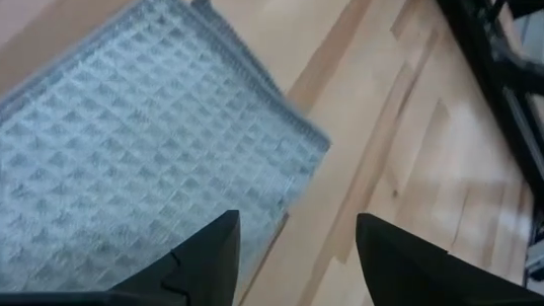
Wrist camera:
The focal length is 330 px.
The waffle-textured cloth located at (150, 138) lies ahead of the gripper tips, along the gripper axis, by 3.9 centimeters.
In this image, the waffle-textured cloth located at (150, 138) sits on the gripper's left.
In the gripper's camera frame, the direction toward the waffle-textured cloth located at (150, 138) is up.
